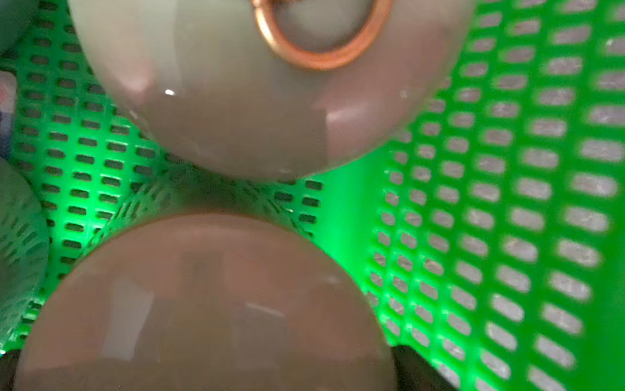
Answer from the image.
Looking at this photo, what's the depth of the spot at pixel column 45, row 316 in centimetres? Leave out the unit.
7.1

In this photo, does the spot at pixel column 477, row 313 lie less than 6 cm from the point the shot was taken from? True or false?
false

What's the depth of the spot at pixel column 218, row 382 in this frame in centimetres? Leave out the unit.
7.6

